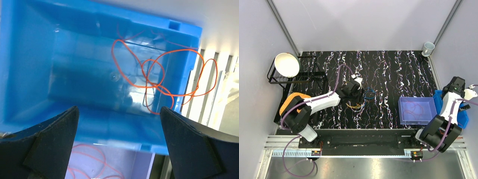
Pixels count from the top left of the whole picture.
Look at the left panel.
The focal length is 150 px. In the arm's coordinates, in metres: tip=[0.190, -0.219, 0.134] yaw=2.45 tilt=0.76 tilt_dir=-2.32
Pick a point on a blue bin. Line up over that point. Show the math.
Blue bin: pixel (49, 63)
Spot straight below the gripper: (116, 94)
Error right in the image ≈ -0.111 m
Error up in the image ≈ 0.055 m
Image right, in the arm's axes = (cos(yaw), sin(yaw)) = (cos(2.45), sin(2.45)) = (-0.770, 0.638)
Image up, in the arm's axes = (-sin(yaw), cos(yaw)) = (-0.638, -0.770)
Move = error right × image right + error up × image up = -0.111 × (-0.770, 0.638) + 0.055 × (-0.638, -0.770) = (0.050, -0.113) m
Goal = tip + move = (0.190, -0.219) + (0.050, -0.113) = (0.240, -0.332) m
Length of the move = √(0.050² + (-0.113)²) = 0.124 m
Already lined up (within 0.02 m)? 0.124 ≥ 0.02, so no
